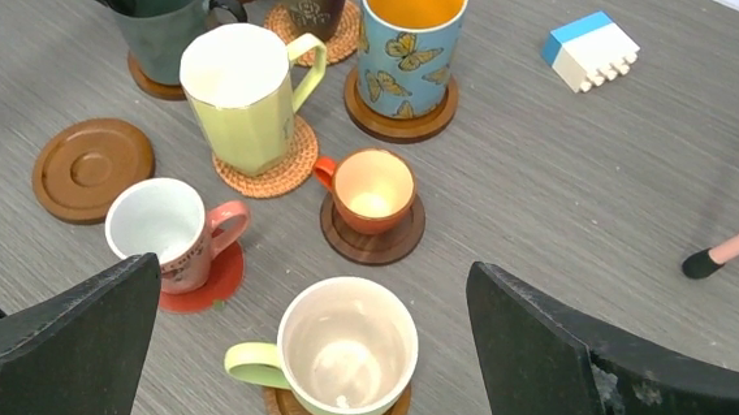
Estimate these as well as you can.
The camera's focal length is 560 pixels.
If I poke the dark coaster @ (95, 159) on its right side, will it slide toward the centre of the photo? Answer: No.
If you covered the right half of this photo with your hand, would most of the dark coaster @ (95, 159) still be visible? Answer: Yes.
